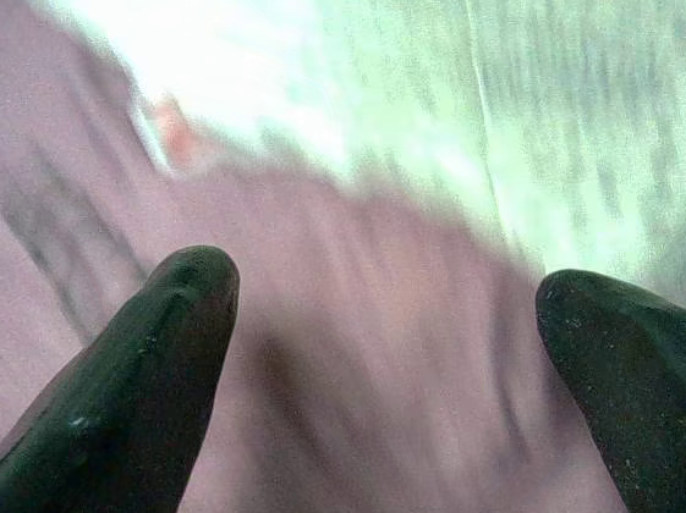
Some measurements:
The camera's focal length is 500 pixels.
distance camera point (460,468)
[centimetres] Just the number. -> 11.9
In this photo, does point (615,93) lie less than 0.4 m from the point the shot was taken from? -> Yes.
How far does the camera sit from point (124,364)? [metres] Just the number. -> 0.064
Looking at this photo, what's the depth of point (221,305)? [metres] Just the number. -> 0.092
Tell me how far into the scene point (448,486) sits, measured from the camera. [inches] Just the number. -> 4.6
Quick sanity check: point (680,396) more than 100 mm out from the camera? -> No.
